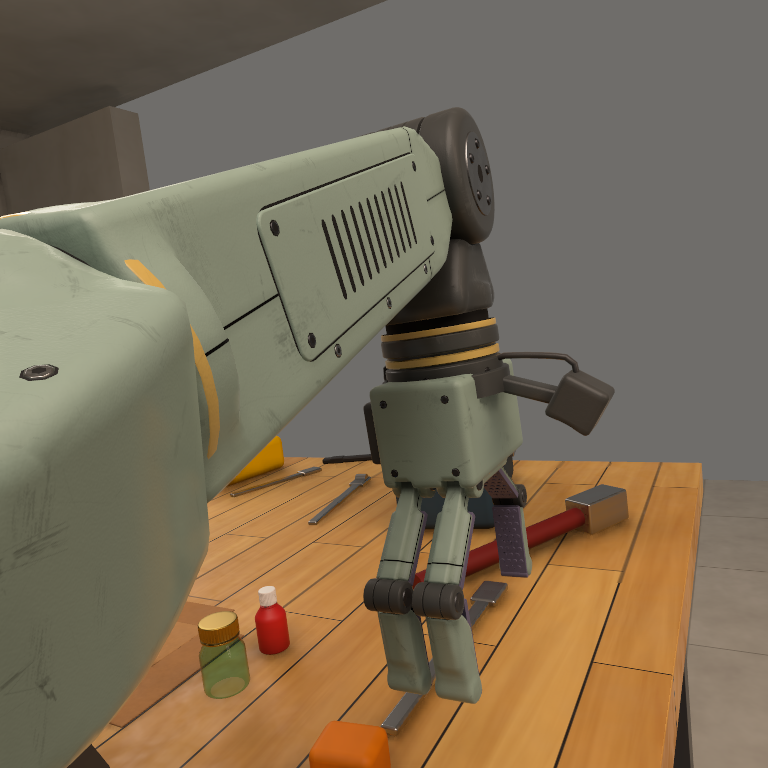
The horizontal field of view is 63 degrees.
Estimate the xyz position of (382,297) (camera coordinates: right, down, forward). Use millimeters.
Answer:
(-1, -30, 215)

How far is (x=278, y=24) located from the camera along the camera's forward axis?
3.908 meters

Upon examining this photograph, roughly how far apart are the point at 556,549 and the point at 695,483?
39.0 cm

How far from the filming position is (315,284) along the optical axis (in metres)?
0.175

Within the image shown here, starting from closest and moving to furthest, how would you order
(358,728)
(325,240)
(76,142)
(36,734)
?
(36,734), (325,240), (358,728), (76,142)

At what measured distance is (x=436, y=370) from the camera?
1.025 feet

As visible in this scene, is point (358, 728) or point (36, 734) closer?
point (36, 734)

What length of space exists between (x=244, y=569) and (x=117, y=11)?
12.223 feet

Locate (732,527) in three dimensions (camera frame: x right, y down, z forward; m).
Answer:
(1.566, 0.645, 2.817)

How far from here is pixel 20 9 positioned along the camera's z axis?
3.400 meters

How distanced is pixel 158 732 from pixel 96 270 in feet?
2.067

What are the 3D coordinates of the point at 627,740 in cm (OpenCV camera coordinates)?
(20.2, 29.5, 51.9)

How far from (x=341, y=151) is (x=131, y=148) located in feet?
16.509

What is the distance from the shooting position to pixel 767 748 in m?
1.498

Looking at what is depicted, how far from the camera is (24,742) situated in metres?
0.078

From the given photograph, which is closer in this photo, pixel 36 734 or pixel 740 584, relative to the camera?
pixel 36 734

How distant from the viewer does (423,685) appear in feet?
0.981

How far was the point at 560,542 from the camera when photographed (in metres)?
0.946

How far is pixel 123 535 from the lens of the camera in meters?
0.088

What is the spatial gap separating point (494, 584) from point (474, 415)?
1.860ft

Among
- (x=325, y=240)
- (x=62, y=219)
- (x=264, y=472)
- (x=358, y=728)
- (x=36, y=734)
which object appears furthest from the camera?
(x=264, y=472)

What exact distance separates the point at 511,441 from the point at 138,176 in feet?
16.177

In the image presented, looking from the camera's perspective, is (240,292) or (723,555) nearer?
(240,292)
